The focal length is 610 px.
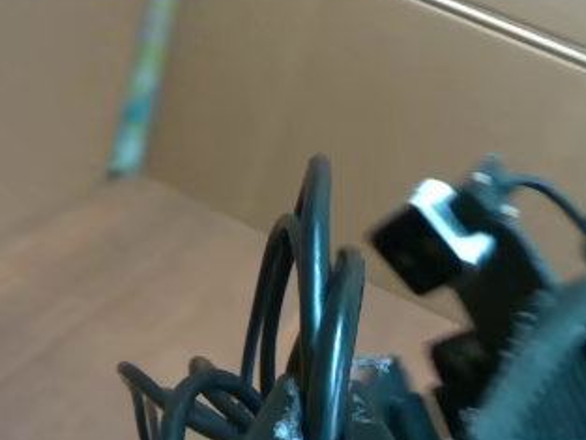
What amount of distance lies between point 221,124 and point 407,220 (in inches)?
28.32

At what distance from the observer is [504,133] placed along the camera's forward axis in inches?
31.75

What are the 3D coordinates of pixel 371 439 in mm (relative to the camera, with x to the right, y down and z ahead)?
(9, 26, 72)

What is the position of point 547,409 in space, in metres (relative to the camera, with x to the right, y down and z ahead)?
(0.077, 0.057, 0.181)

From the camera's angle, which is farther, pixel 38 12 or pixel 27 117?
pixel 27 117

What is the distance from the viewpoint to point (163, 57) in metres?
0.947

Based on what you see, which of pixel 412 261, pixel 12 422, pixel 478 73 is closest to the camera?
pixel 412 261

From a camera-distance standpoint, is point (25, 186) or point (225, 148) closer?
point (25, 186)

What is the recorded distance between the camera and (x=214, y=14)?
89.1 centimetres

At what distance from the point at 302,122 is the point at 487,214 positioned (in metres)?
0.667

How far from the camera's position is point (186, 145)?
0.994 m

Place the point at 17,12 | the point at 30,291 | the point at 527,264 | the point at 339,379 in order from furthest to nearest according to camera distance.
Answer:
the point at 30,291 → the point at 17,12 → the point at 527,264 → the point at 339,379

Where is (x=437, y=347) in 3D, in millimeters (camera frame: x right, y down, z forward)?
(71, 62, 298)

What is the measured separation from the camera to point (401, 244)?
277 millimetres

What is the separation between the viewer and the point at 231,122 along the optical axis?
3.113ft

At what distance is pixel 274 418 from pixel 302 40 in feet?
2.717

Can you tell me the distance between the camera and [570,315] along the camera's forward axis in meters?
0.196

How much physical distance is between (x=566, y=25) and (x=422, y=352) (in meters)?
0.474

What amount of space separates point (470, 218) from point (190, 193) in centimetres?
80.7

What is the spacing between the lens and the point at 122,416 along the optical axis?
2.067 feet

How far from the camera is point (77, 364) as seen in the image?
0.668 m

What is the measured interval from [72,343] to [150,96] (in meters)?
0.441

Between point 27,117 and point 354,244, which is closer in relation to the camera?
point 27,117
